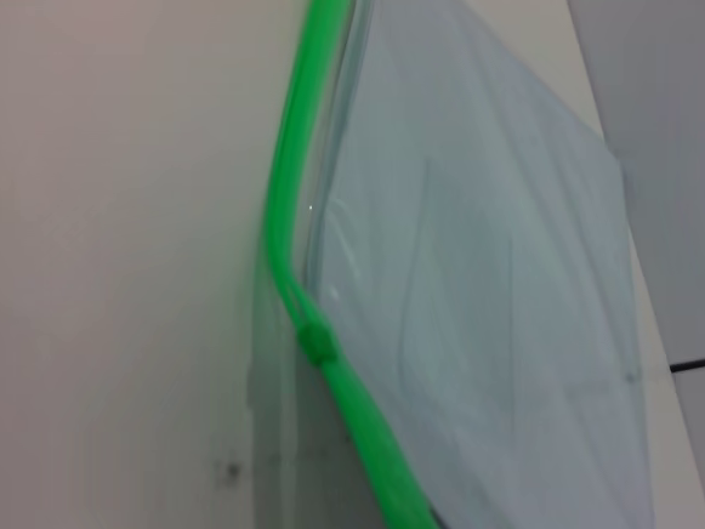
The range from the camera to the slider @ 318,341 is 224 mm.
The depth of point 670,255 is 412 mm.
Seen from the camera, point 148,387 lies at a depth of 184 mm.
The camera is separated from point 103,346 by 178 mm.
Point 473,359 is more remote from the camera than point 211,280 by 74 mm.
From the look of it, point 528,350 is 309 mm from the camera.
Relative to the camera, point 492,299 sits at a depth of 299 mm.
In the real scene, the slider @ 318,341 and point 148,387 are separated by 57 mm, point to point.
